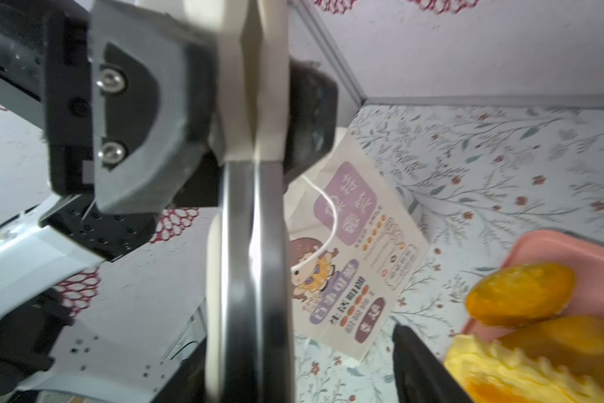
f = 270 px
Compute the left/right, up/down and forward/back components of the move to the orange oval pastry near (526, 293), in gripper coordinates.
241 mm to the right, then 147 mm down, then 155 mm forward
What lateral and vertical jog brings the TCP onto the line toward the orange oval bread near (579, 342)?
257 mm to the right, then 152 mm down
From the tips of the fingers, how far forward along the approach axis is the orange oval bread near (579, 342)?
approximately 103 mm
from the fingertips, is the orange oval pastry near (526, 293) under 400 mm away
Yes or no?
yes
